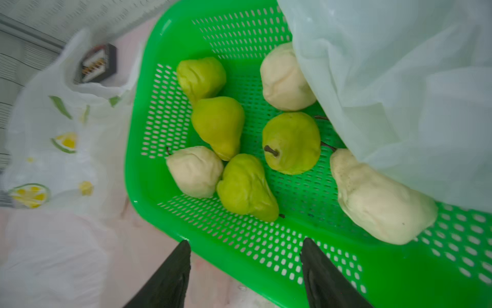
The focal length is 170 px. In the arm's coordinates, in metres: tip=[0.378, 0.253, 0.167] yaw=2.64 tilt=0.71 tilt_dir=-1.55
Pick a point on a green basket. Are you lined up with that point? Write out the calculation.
Green basket: pixel (149, 170)
Where the gripper would land if it went straight down: (287, 206)
Error right in the image ≈ -0.193 m
Error up in the image ≈ 0.042 m
Image right, in the arm's axes = (cos(yaw), sin(yaw)) = (cos(2.64), sin(2.64)) = (-0.877, 0.481)
Image up, in the arm's axes = (-sin(yaw), cos(yaw)) = (-0.481, -0.877)
Move = error right · image right + error up · image up = -0.193 · (-0.877, 0.481) + 0.042 · (-0.481, -0.877) = (0.149, -0.130) m
New position = tip + move = (0.378, 0.253) + (0.149, -0.130) = (0.527, 0.123) m
Length of the move = √(0.149² + (-0.130)²) = 0.198 m
Lined up (within 0.02 m)? 0.198 ≥ 0.02, so no
